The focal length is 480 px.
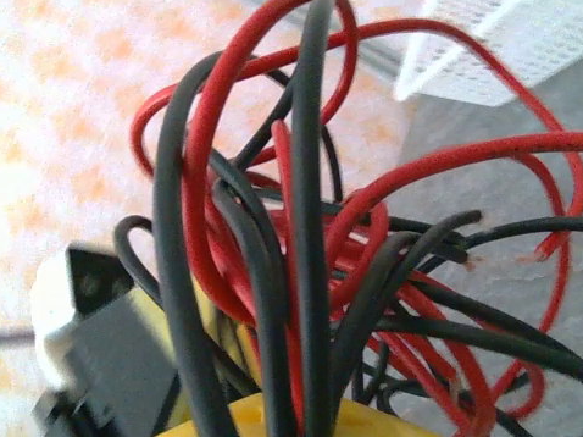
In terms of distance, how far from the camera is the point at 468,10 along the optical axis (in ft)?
1.746

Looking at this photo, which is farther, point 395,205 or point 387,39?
point 387,39

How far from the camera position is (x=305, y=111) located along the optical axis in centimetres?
6.1

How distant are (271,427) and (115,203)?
0.688m

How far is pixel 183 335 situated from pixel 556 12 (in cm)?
38.0

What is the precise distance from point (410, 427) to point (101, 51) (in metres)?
0.776

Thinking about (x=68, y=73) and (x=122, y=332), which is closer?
(x=122, y=332)

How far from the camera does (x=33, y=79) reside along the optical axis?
0.698 m

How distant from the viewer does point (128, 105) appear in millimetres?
727

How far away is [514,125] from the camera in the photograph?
1.513ft

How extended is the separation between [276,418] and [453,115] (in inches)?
23.89

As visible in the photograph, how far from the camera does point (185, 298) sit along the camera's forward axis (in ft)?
0.183

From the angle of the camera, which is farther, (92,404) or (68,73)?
(68,73)

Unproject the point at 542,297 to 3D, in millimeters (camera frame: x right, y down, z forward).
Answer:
(178, 56, 330)

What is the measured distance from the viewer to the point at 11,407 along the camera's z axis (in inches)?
24.22

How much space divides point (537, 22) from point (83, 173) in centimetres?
59.6

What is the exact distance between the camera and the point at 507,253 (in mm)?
386

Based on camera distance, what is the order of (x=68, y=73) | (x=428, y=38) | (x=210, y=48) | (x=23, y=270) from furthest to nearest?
(x=210, y=48), (x=68, y=73), (x=23, y=270), (x=428, y=38)

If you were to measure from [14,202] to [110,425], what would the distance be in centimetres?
59.6

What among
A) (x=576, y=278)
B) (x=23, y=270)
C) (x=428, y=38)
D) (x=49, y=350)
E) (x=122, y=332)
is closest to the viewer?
(x=122, y=332)

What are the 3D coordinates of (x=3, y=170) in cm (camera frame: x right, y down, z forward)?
(-39.9, -6.6, 66.9)

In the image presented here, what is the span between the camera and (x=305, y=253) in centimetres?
5.6

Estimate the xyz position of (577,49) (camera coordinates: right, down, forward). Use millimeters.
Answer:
(231, -137, 382)
